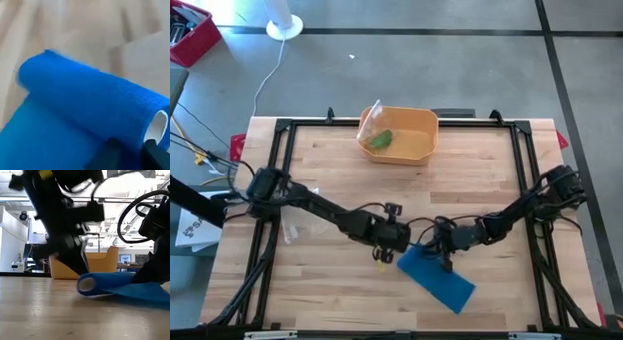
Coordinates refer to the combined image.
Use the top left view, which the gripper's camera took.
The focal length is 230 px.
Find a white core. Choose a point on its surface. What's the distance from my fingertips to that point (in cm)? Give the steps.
Where the fingertips would meet: pixel (131, 148), depth: about 10.9 cm
White core: pixel (160, 123), depth: about 10.5 cm
Forward = object depth - fingertip depth = 10.5 - 10.9 = -0.4 cm
Right of the fingertips: about 1.3 cm
Down from the fingertips: about -1.2 cm
Distance = sqrt(forward^2 + right^2 + down^2) = sqrt((-0.4)^2 + 1.3^2 + (-1.2)^2) = 1.8 cm
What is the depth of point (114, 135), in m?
0.100
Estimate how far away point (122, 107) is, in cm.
10.0
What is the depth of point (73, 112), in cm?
11.7
